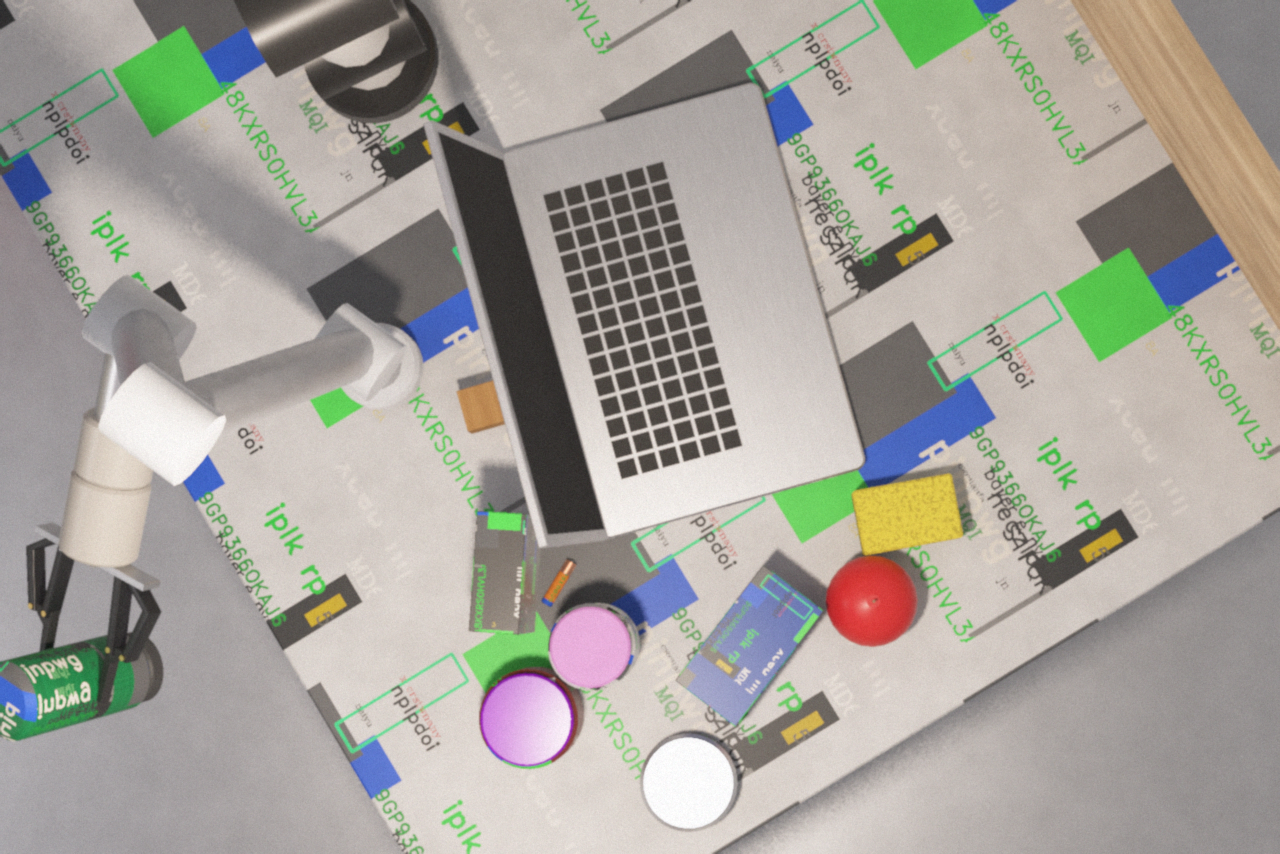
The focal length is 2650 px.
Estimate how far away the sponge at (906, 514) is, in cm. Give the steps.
Physical span ≈ 8.9 cm
Opposite edges: (856, 523), (957, 505)
Apparent span = √((957 − 856)² + (523 − 505)²) = 103 px
Distance = focal length × physical span / apparent span = 2650 × 8.9 / 103 = 229.0 cm
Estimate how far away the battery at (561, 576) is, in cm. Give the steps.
Physical span ≈ 4.3 cm
Opposite edges: (546, 603), (571, 561)
Apparent span = √((571 − 546)² + (603 − 561)²) = 49 px
Distance = focal length × physical span / apparent span = 2650 × 4.3 / 49 = 232.6 cm
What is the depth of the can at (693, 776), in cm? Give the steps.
Physical span ≈ 8.5 cm
Opposite edges: (654, 816), (723, 747)
Apparent span = √((723 − 654)² + (816 − 747)²) = 98 px
Distance = focal length × physical span / apparent span = 2650 × 8.5 / 98 = 229.8 cm
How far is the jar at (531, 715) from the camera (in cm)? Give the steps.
Physical span ≈ 8.5 cm
Opposite edges: (498, 757), (561, 679)
Apparent span = √((561 − 498)² + (757 − 679)²) = 100 px
Distance = focal length × physical span / apparent span = 2650 × 8.5 / 100 = 225.2 cm
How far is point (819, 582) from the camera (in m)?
2.342
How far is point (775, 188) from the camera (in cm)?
235.4
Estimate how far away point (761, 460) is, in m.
2.339
